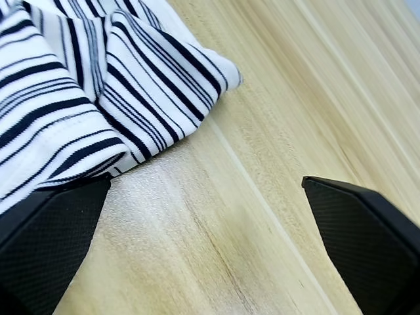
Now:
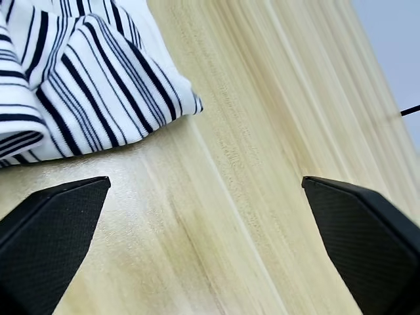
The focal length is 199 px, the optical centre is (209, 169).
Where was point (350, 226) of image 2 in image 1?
on the gripper
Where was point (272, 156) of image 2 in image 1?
[306, 139]
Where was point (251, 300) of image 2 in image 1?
out of view
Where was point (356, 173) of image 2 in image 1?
[414, 151]
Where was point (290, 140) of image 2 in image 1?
[326, 119]
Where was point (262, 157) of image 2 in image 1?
[293, 142]
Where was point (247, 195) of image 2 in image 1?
[280, 188]
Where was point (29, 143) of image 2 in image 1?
moved
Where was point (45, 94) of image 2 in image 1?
moved
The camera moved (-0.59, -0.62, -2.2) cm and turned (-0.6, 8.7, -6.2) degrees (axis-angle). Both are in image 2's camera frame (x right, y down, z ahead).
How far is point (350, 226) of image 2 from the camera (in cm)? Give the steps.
Match in image 1: it moves with the camera, so can't triangulate
Depth by eye ~ 6.5 cm
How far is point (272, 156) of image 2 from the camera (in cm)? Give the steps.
Match in image 1: (306, 139)
Lens distortion: small
Without the rotation = (306, 139) rotated by (0.6, -8.7, 6.2) degrees = (274, 147)
Shift in y = 147 - 156 = -9 px, too small to triangulate
Depth by eye ~ 20.3 cm
